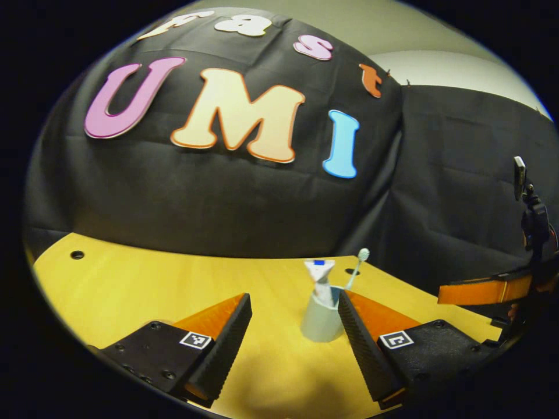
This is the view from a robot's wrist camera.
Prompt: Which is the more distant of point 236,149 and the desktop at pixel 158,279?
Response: Looks like point 236,149.

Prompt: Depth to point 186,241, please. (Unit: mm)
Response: About 449 mm from the camera.

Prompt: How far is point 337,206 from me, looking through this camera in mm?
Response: Around 611 mm.

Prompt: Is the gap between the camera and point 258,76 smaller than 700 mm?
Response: yes

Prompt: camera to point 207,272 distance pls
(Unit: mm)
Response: It's about 392 mm away.

